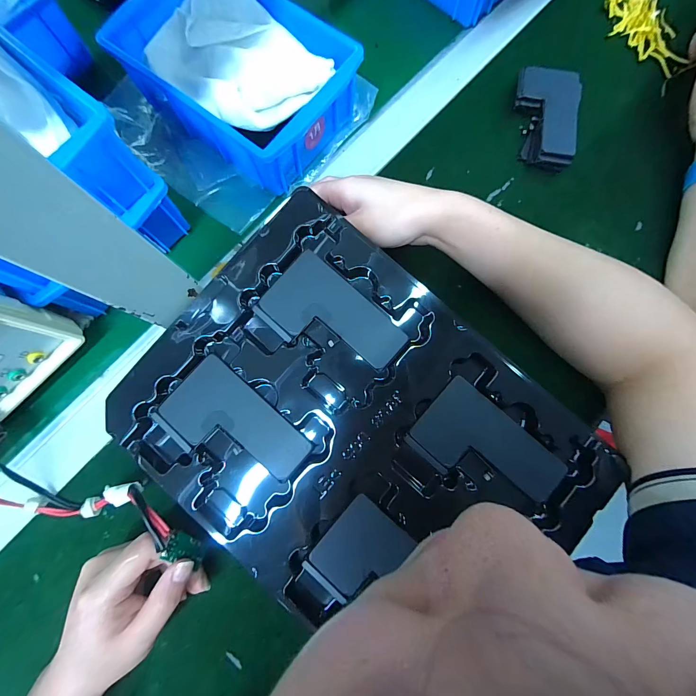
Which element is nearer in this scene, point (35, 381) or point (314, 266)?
point (314, 266)

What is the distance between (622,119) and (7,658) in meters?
0.723

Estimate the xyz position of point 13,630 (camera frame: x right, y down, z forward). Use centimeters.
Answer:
(-25.7, 21.6, 25.0)

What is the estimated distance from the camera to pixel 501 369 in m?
0.218

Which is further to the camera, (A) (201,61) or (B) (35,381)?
(A) (201,61)

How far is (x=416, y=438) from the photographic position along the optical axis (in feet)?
0.725

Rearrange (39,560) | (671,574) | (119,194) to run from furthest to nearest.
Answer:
(39,560) > (119,194) > (671,574)

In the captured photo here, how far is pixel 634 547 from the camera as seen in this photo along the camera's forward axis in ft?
0.661

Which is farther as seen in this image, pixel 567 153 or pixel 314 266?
pixel 567 153

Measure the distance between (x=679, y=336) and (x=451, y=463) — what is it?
0.576ft

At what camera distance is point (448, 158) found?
0.331 meters

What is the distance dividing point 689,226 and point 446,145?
0.736ft

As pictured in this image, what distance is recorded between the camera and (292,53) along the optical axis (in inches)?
11.50

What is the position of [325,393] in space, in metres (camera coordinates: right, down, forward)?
(-0.016, 0.031, 0.223)

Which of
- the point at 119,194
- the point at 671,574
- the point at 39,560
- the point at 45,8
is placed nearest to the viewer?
the point at 671,574

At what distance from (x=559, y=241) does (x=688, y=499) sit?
17.8 centimetres

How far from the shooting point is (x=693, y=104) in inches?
11.18

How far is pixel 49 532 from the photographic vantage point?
266 millimetres

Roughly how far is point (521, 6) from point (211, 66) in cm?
34.1

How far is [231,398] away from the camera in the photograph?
0.725 feet

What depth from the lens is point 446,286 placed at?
0.997 feet

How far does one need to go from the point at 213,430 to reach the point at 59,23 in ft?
1.379

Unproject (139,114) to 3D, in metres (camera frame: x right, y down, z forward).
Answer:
(-0.215, -0.241, 0.337)
